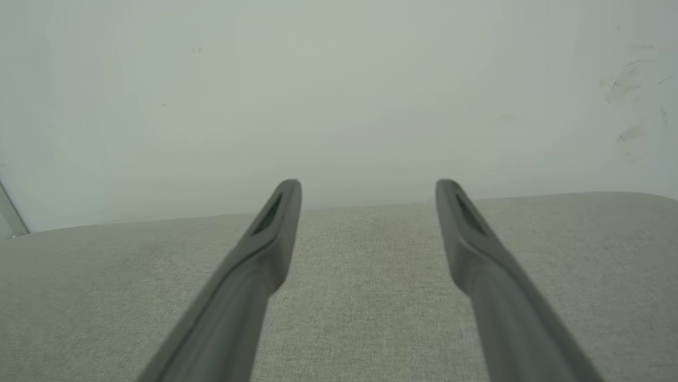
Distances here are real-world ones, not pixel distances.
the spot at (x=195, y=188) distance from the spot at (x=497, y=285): 30.3 in
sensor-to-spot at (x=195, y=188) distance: 29.9 in
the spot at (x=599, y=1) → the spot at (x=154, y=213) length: 37.8 in
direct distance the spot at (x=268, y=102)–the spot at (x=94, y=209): 21.7 in
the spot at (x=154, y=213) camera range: 32.1 in
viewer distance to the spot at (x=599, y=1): 18.1 in
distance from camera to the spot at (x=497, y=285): 2.7 in
